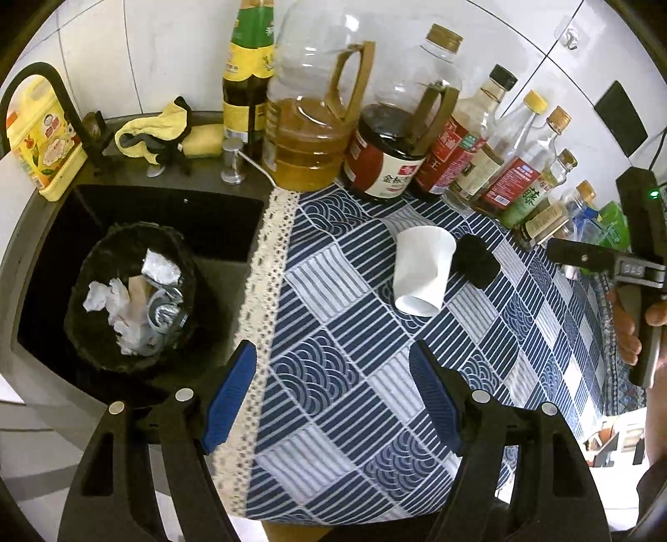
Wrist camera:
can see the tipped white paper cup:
yep
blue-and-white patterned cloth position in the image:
[346, 375]
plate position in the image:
can't see any plate
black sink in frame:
yep
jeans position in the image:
not visible
